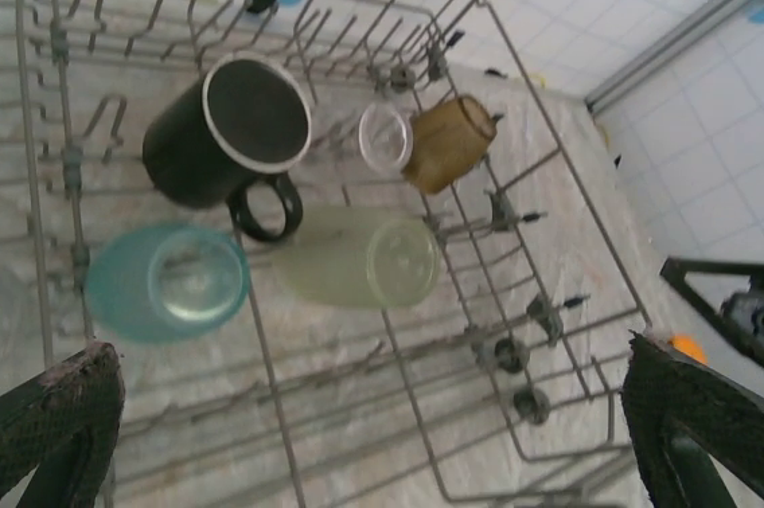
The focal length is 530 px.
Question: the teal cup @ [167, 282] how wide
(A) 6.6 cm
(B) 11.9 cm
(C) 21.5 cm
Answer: (A)

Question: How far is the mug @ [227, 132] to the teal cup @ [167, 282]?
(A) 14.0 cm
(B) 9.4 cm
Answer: (B)

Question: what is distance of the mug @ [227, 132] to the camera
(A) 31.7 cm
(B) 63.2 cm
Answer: (A)

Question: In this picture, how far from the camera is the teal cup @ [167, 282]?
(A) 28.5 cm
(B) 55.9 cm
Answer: (A)

